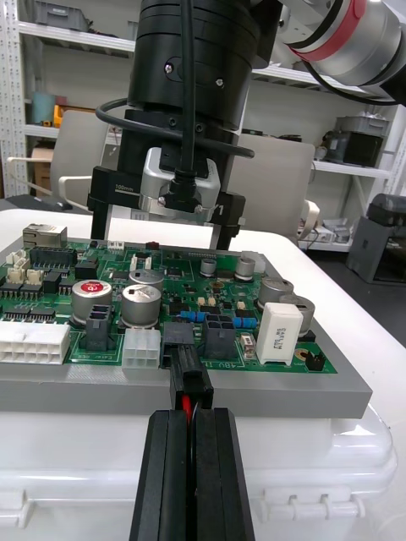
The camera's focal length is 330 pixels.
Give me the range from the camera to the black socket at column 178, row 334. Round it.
About 6 inches.
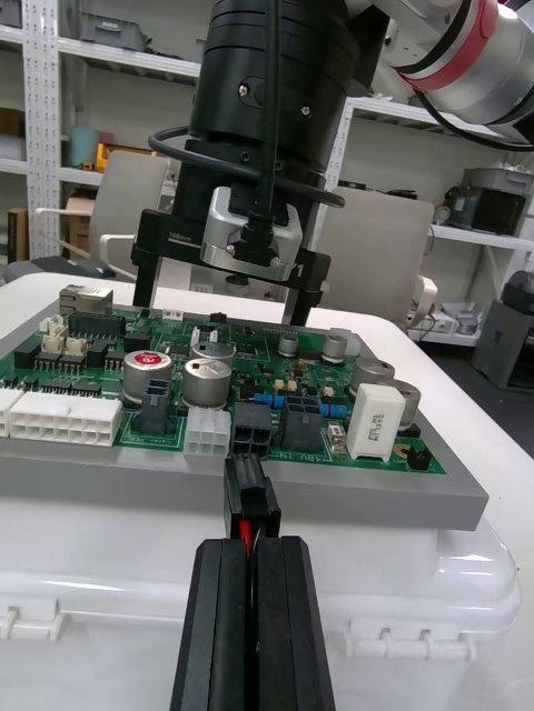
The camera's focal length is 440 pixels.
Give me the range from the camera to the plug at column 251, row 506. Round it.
About 4 inches.
